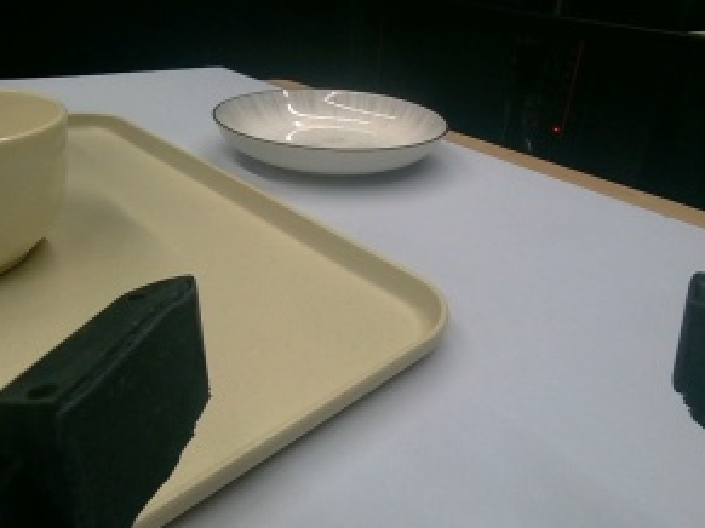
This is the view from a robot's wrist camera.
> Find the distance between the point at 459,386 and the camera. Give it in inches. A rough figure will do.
8 in
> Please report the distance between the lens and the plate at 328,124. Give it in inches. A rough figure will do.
18 in
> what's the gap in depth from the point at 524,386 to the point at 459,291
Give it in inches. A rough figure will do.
2 in
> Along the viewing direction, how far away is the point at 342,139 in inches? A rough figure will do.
17 in
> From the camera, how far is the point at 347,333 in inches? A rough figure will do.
8 in
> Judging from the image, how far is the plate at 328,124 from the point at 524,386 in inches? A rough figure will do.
13 in
